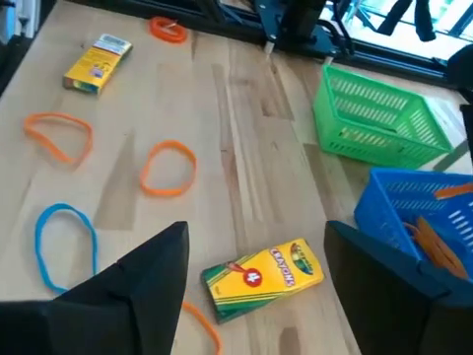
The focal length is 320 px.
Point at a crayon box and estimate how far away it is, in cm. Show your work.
Location: (271, 274)
Edge pixels: (254, 253), (271, 299)
Apparent size = sqrt((271 - 254)^2 + (299 - 253)^2) = 49 px
True size: about 3.6 cm
Distance = focal length * true size / apparent size = 320 * 3.6 / 49 = 23.5 cm
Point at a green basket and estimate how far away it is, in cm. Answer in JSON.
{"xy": [371, 138], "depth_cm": 36.0}
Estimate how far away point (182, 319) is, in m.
0.22
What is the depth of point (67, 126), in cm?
29.9
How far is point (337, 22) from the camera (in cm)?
53.6
